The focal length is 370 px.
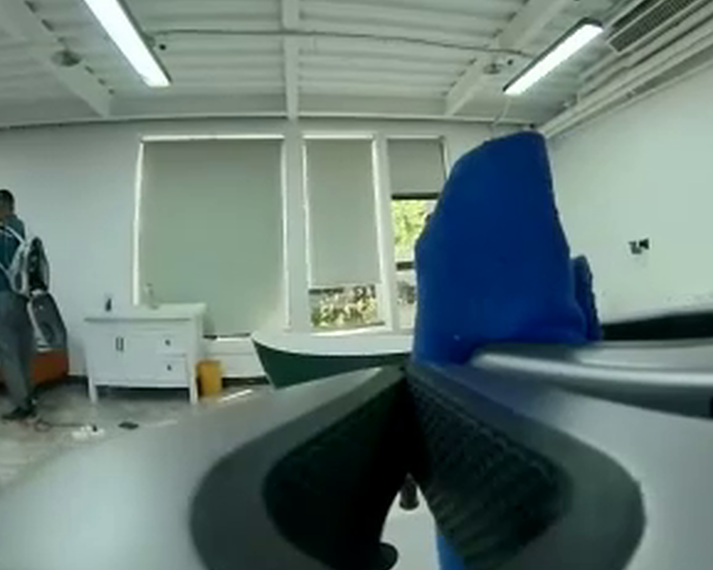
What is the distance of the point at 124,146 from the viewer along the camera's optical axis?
3298 millimetres

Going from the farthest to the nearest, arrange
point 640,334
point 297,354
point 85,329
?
point 85,329 → point 297,354 → point 640,334

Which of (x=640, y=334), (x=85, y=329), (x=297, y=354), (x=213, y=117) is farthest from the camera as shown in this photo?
(x=213, y=117)

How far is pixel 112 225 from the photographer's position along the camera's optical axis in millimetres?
3327

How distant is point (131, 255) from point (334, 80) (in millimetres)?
2561

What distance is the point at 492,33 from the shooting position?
7.857 feet

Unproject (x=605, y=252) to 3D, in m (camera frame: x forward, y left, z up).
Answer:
(3.570, -2.696, 0.231)

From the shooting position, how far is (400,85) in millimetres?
3323

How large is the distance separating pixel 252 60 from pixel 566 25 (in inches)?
103.66

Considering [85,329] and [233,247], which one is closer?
[85,329]

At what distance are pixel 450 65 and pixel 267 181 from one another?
2.167 metres

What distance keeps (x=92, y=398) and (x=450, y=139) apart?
14.465 feet

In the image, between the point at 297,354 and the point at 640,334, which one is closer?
the point at 640,334

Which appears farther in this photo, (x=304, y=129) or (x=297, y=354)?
(x=304, y=129)

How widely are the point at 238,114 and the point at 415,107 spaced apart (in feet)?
6.143

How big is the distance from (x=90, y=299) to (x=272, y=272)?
178.3 cm

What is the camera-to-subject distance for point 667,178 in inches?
104.31

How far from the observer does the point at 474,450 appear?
0.272 ft

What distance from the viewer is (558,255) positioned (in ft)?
0.360

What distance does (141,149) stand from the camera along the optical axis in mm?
3399

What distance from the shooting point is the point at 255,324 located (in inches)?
149.46

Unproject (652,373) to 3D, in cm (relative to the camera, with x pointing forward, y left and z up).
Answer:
(7.0, -6.4, -2.3)

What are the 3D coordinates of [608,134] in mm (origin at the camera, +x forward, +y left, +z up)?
(3215, -2695, 1492)
